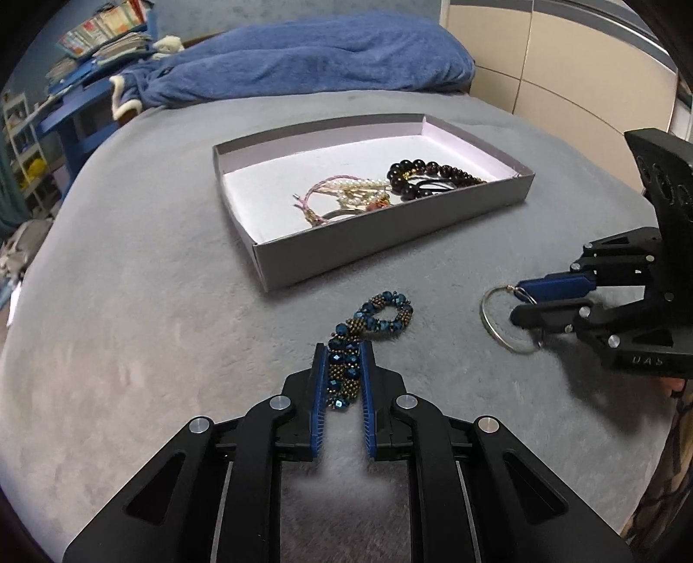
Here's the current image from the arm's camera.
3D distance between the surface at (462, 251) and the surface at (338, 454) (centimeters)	15
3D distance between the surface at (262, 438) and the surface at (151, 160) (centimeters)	45
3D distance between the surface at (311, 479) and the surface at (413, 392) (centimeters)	6
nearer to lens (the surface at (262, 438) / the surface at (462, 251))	surface at (262, 438)
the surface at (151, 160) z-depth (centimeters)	31
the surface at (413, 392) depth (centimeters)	11
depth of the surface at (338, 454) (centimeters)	9
